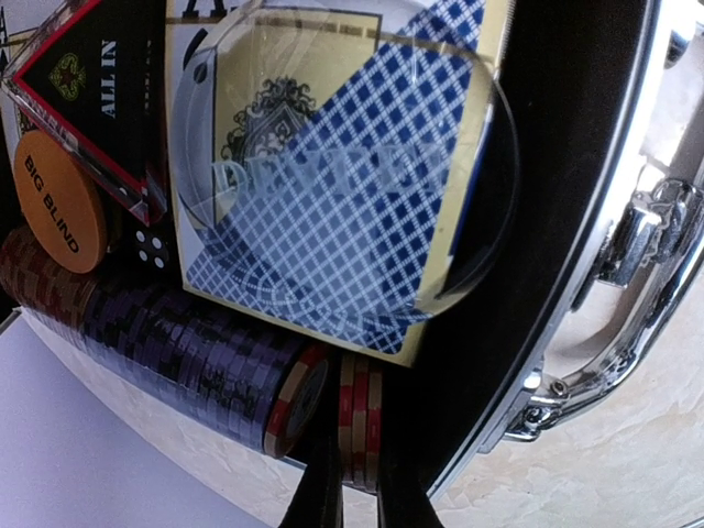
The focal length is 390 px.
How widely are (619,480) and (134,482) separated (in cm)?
34.6

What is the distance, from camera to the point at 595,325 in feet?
0.31

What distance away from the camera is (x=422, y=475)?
0.314 feet

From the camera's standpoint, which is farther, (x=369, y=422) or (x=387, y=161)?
(x=369, y=422)

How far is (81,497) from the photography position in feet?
0.76

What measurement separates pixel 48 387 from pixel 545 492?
15.19 inches

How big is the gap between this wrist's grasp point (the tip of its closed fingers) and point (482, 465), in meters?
0.08

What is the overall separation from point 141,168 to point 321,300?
0.05 metres

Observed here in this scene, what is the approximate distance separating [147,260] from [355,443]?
0.262 feet

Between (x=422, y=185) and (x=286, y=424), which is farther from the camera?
(x=286, y=424)

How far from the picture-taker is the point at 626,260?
2.10 inches

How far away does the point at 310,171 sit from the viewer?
0.07m

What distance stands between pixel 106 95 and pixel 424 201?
0.08 meters

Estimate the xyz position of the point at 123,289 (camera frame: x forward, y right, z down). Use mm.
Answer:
(106, -71, 8)

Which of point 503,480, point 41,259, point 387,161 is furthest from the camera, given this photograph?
point 503,480

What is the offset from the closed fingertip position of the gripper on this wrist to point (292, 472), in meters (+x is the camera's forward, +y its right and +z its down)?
(0.102, -0.036, 0.066)

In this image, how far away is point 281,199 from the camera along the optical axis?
0.231 feet

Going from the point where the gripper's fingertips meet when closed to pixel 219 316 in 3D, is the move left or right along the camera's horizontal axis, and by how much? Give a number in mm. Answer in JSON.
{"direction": "left", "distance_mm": 39}

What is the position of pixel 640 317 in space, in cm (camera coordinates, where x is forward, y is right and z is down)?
(8.0, 7.3, 1.3)

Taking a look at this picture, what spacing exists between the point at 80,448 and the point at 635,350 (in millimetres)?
383

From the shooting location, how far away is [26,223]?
4.79 inches

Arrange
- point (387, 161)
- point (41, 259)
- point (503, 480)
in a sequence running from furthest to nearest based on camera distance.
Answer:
point (503, 480), point (41, 259), point (387, 161)

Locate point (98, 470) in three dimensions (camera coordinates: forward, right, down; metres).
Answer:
(0.252, -0.220, 0.177)

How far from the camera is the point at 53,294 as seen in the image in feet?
0.35

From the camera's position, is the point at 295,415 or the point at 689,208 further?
the point at 295,415

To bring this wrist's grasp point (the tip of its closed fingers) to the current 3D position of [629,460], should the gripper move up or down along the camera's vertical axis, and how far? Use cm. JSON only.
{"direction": "down", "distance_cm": 2.8}

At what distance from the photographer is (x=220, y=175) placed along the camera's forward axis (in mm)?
71
